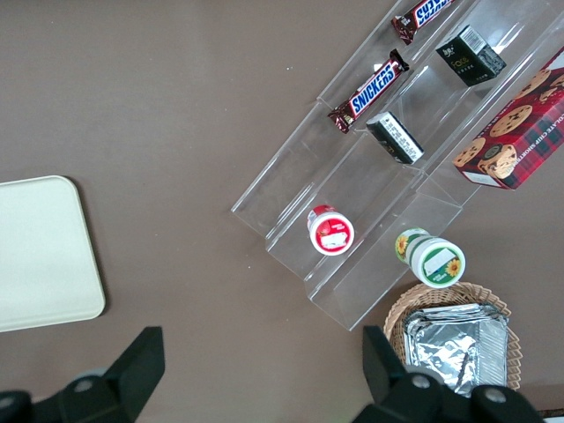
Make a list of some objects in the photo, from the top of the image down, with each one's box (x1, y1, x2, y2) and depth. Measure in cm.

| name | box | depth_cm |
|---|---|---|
| clear acrylic display rack | [232, 0, 564, 330] | 59.8 |
| chocolate bar | [328, 49, 409, 133] | 50.3 |
| chocolate bar | [367, 112, 424, 165] | 42.2 |
| white red container | [308, 204, 354, 256] | 39.7 |
| white green container | [396, 228, 465, 288] | 37.7 |
| round wicker basket | [383, 282, 523, 390] | 63.3 |

